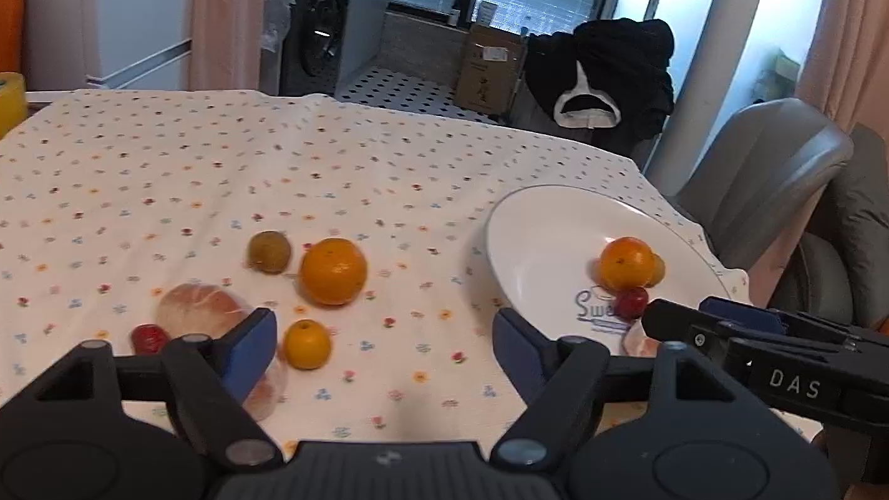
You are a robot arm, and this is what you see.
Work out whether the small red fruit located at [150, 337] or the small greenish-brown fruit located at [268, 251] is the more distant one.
The small greenish-brown fruit.

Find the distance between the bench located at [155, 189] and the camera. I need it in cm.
About 32.8 cm.

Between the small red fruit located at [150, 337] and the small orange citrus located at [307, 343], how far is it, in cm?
About 8.1 cm.

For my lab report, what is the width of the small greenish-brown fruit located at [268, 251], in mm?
About 29 mm.

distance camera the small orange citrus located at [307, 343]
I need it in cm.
About 22.7 cm.

